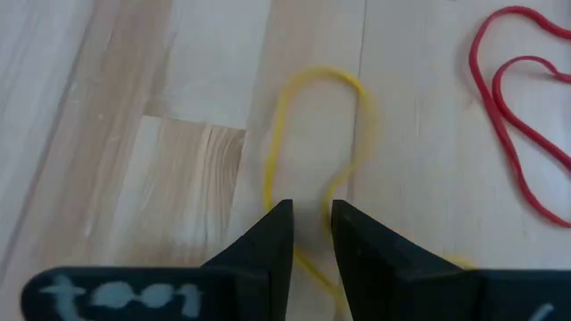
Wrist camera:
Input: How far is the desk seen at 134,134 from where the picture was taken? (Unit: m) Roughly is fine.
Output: 0.11 m.
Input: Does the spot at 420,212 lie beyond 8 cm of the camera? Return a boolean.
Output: True
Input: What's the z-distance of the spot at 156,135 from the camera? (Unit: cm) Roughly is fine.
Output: 11 cm.
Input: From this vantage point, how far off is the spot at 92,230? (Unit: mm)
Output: 106 mm.
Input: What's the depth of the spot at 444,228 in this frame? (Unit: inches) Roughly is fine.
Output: 4 in.
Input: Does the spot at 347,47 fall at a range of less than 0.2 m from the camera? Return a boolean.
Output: True
